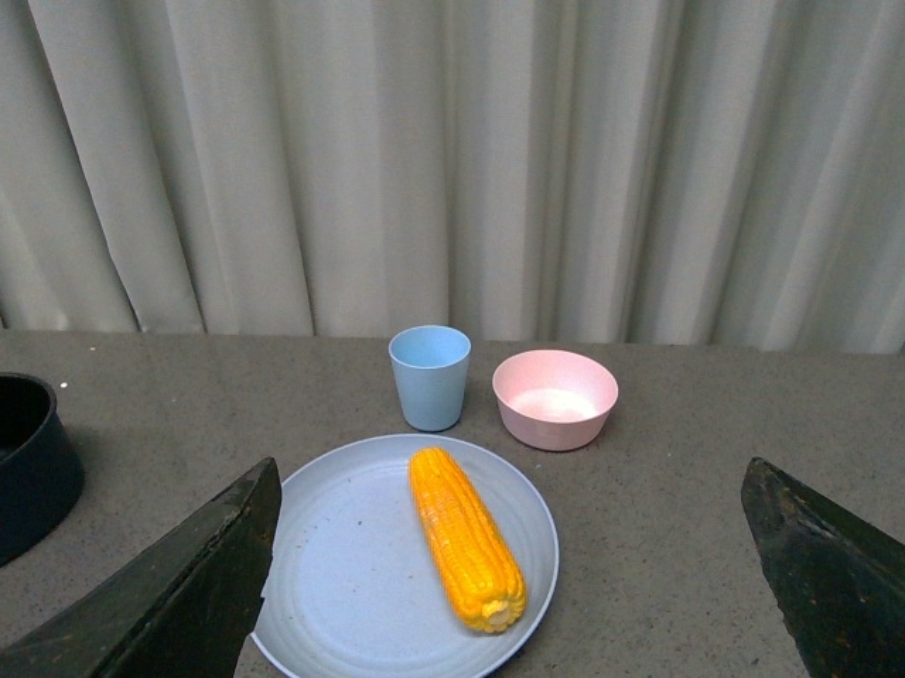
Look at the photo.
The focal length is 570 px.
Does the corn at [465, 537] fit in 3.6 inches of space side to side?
Yes.

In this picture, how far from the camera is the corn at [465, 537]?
About 38 centimetres.

